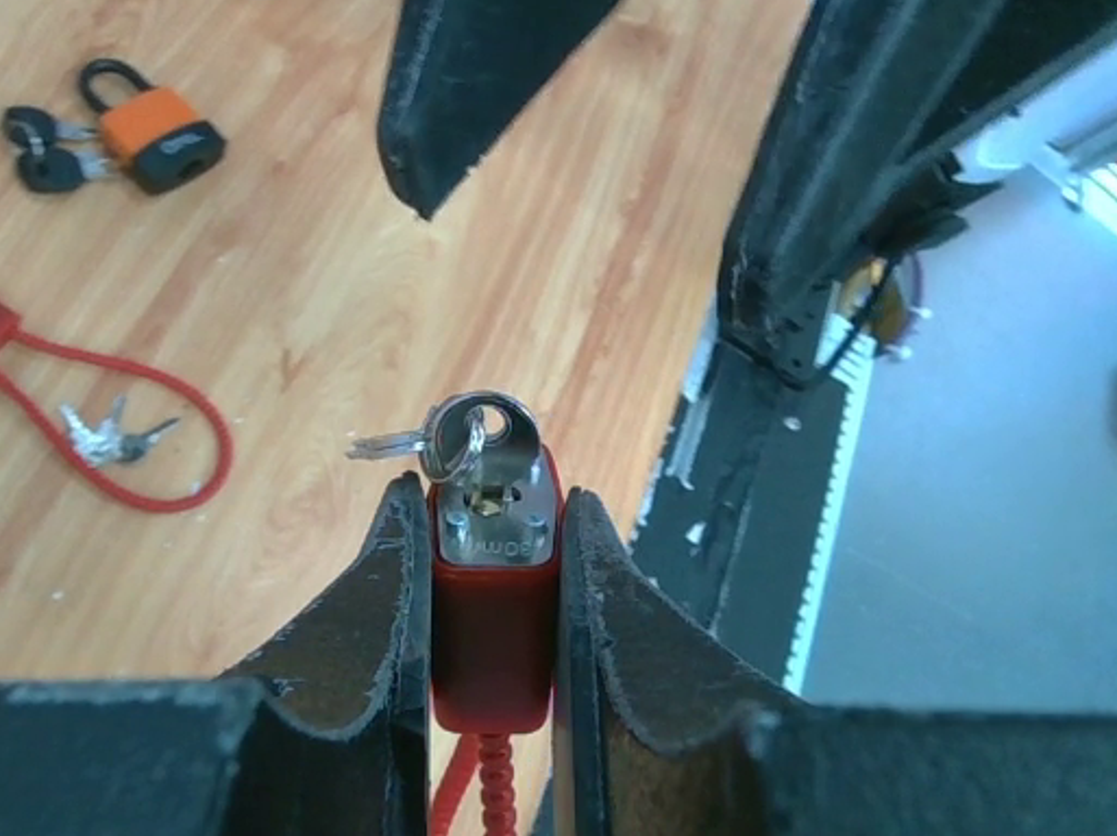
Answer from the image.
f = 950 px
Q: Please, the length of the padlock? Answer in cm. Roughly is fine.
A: 8
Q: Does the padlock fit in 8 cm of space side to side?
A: yep
